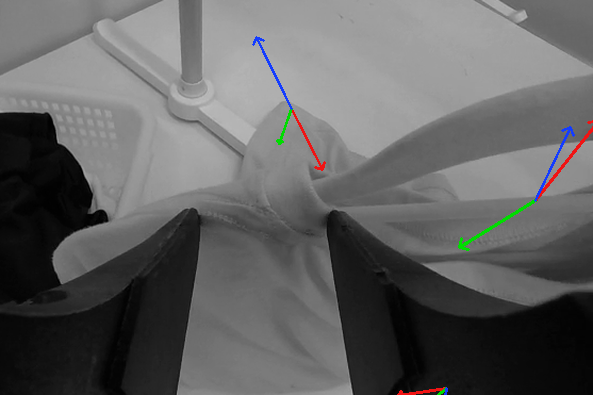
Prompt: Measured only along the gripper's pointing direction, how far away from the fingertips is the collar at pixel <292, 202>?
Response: 1.0 cm

